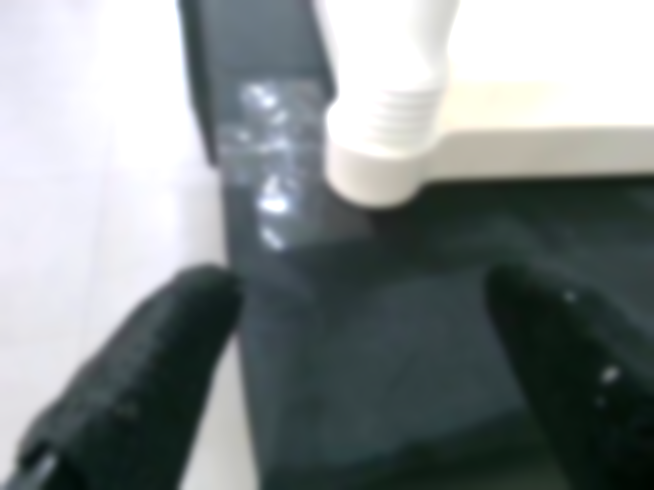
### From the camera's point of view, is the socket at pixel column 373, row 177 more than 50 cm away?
no

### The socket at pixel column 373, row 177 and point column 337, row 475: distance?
13.9 cm

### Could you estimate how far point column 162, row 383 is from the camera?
6.3 cm

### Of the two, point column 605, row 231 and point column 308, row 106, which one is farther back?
point column 308, row 106

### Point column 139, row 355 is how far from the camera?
6.1 cm

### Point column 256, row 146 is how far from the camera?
26.5 cm

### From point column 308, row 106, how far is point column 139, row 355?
25.8 cm

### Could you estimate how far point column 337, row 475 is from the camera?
15.3 cm

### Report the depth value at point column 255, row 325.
18.8 cm

